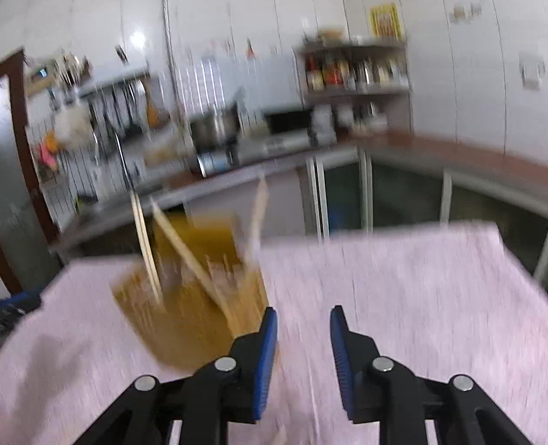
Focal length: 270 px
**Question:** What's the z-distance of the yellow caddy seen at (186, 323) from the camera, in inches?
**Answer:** Approximately 8.3in.

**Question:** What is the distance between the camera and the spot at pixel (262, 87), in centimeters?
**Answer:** Approximately 160.4cm.

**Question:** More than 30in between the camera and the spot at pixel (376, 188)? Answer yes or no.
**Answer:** Yes.

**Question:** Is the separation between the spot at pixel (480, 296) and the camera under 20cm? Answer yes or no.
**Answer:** No.

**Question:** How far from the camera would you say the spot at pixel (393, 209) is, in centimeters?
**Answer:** Approximately 133.9cm.

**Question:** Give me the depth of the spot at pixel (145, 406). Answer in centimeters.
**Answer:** Approximately 5.6cm.

